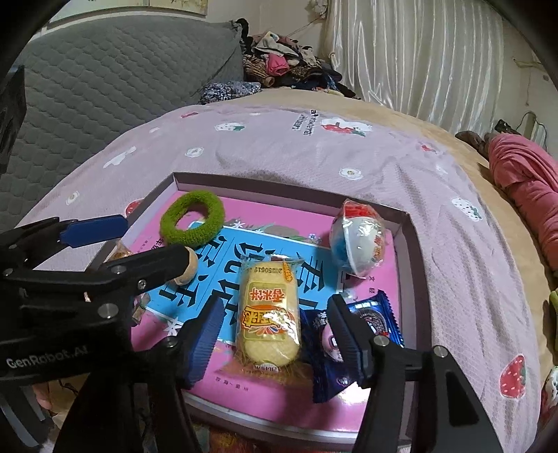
- depth offset the box at (x=415, y=251) relative to the yellow snack pack at (x=269, y=314) (cm): 4.6
- measured distance the yellow snack pack at (x=269, y=314) to the box at (x=415, y=251) (cm): 15.3
- the bed at (x=314, y=153) z distance from camera (cm): 33.9
- depth at pixel (x=223, y=151) (cm): 33.8
